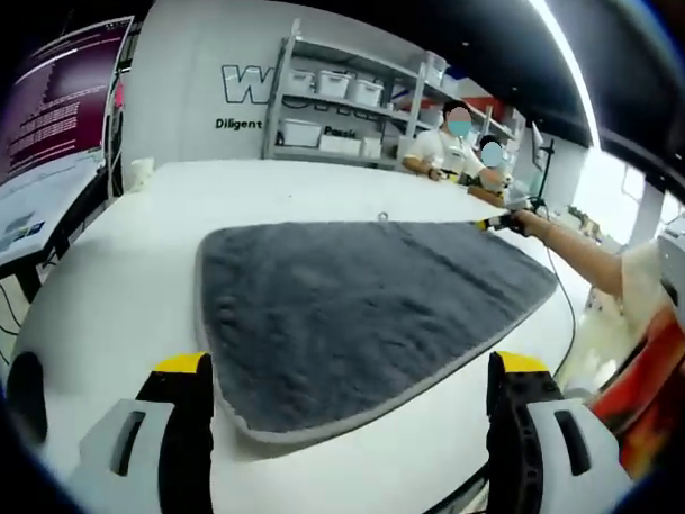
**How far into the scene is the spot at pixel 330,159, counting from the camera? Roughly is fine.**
271 centimetres.

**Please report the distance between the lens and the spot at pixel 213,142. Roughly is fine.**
211 centimetres.

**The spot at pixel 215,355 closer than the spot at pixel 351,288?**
Yes.

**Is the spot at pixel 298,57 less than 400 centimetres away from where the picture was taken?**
Yes.

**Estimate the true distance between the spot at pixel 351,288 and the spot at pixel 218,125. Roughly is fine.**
265 centimetres.

